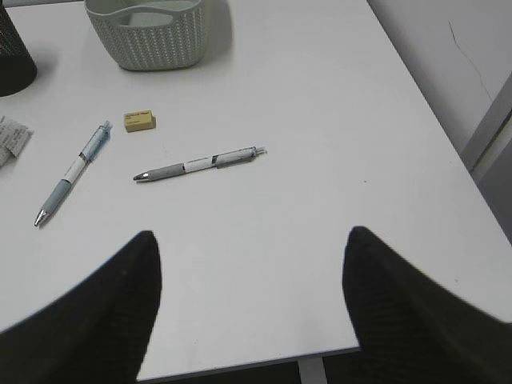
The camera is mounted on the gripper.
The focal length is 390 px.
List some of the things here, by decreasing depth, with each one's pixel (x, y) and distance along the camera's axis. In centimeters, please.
- black mesh cup: [18, 70]; 50.2 cm
- gray plastic basket: [138, 34]; 47.5 cm
- small yellow box: [142, 120]; 46.2 cm
- gray pen: [101, 136]; 45.2 cm
- gray pen: [247, 154]; 43.2 cm

